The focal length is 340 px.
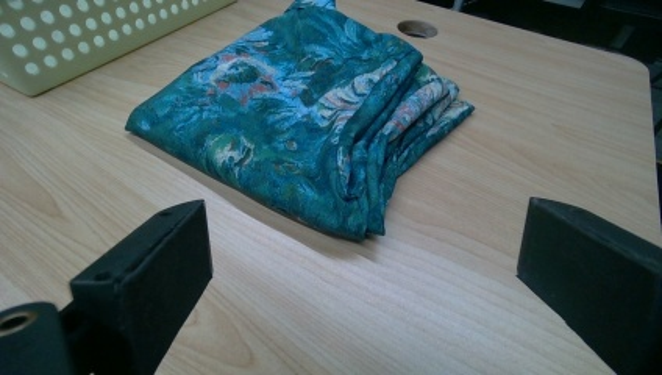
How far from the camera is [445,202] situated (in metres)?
0.237

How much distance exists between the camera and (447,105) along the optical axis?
29.7cm

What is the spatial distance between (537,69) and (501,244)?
0.251 m

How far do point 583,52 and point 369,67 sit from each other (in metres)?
0.296

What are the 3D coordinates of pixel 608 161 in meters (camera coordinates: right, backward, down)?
(0.227, -0.275, -0.021)

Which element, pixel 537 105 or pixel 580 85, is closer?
pixel 537 105

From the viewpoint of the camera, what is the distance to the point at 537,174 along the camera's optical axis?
0.261 metres

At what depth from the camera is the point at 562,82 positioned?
1.161 ft

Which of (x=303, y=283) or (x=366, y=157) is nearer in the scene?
(x=303, y=283)

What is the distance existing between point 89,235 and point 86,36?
20.0 cm

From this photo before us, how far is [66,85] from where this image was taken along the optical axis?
0.988ft

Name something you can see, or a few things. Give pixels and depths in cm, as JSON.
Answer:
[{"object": "light wooden table", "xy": [486, 157], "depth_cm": 27.0}, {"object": "folded teal floral-print cloth", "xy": [313, 117], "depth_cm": 25.9}]

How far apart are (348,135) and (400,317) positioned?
4.40 inches

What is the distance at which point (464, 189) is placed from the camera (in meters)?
0.246

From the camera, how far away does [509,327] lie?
183 millimetres

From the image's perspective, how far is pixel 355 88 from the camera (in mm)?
264

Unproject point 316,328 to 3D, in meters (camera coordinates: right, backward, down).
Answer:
(-0.007, -0.177, 0.074)

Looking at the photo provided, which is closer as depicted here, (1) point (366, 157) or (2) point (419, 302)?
(2) point (419, 302)
